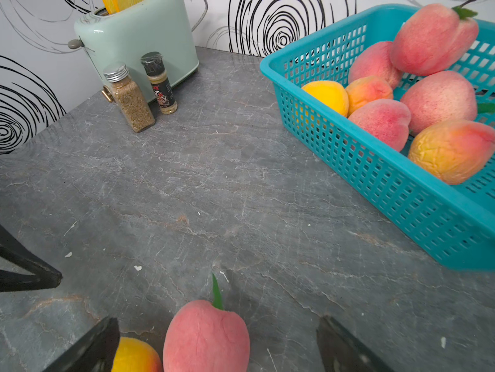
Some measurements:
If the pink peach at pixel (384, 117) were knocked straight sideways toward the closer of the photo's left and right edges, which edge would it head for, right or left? right
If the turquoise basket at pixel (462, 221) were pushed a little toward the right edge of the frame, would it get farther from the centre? yes
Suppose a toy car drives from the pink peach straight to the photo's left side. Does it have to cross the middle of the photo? yes
